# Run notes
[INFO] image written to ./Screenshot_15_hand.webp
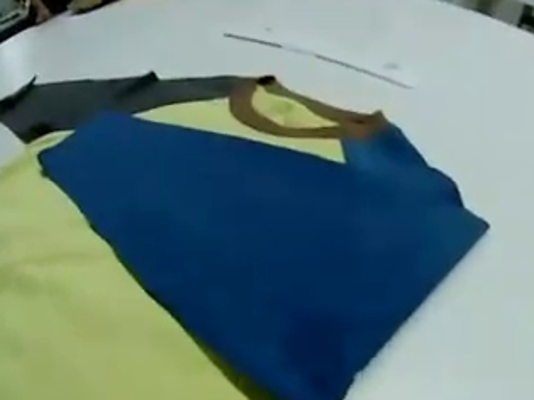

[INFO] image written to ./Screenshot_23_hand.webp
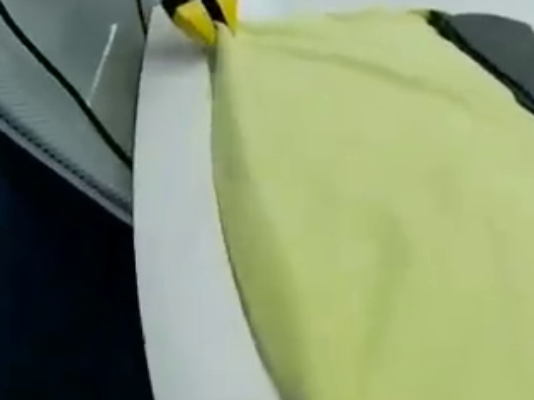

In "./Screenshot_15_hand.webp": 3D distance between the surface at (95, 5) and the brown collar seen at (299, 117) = 118.1 cm
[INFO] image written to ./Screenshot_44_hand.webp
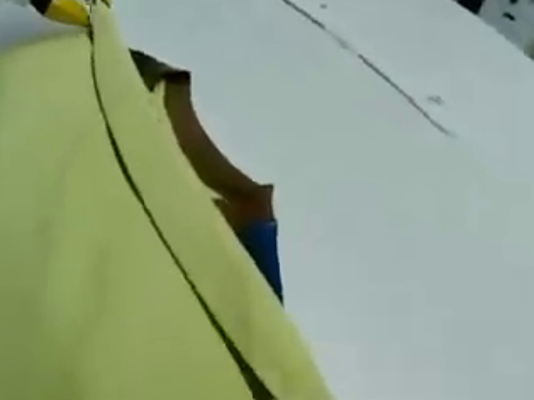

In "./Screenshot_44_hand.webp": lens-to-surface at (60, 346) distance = 10.7 cm
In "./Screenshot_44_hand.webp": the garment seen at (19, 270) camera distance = 12.1 cm
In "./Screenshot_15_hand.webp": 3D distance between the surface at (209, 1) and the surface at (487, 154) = 70.3 cm
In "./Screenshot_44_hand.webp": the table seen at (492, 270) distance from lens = 16.4 cm
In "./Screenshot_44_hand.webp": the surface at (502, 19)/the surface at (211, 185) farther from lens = the surface at (502, 19)
